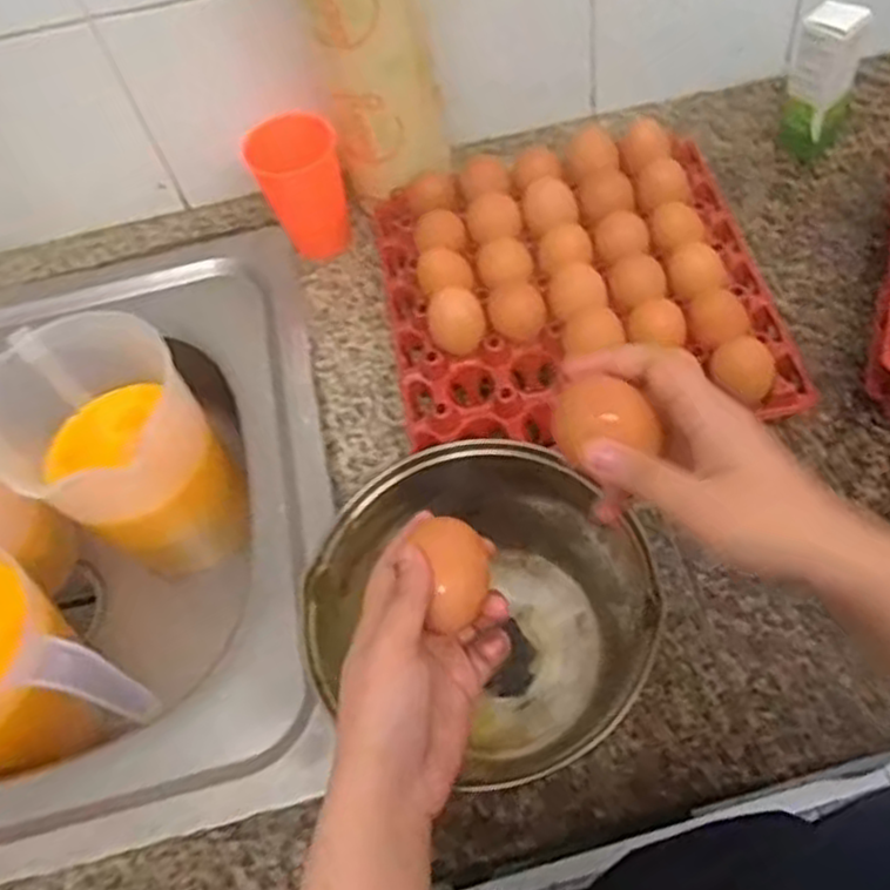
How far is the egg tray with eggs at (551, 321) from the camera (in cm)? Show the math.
Endpoints: (389, 324), (758, 265)
Actual size ≈ 29.5 cm
Size in the image = √((758 - 389)² + (324 - 265)²) = 374 px
Focal length ≈ 870 px
Depth = focal length × actual size / size in the image = 870 × 29.5 / 374 = 68.6 cm
